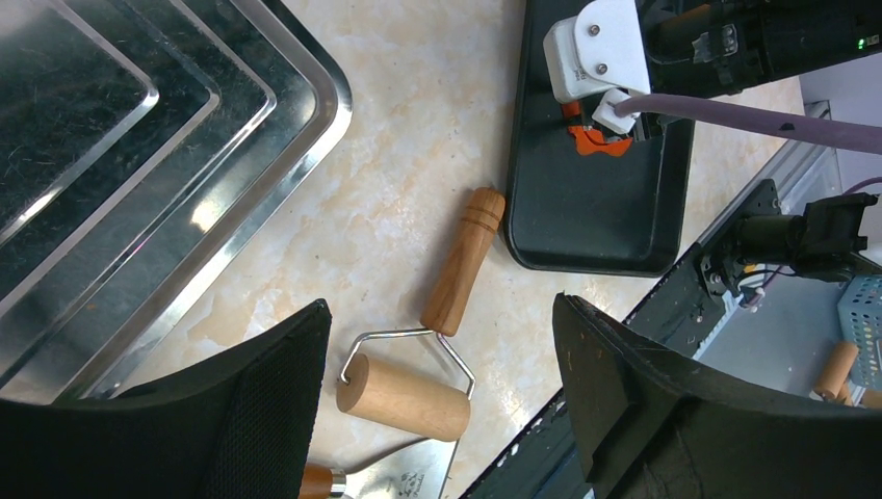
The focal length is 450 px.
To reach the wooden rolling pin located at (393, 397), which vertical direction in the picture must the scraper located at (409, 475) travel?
Up
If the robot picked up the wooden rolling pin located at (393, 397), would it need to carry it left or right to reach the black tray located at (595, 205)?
Right
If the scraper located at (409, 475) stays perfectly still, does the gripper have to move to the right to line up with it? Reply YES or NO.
NO
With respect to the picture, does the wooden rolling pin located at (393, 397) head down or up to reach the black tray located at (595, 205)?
Up
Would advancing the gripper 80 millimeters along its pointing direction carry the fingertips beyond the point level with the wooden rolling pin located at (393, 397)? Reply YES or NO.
YES
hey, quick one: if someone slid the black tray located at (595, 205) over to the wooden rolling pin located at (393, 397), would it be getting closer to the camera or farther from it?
Closer
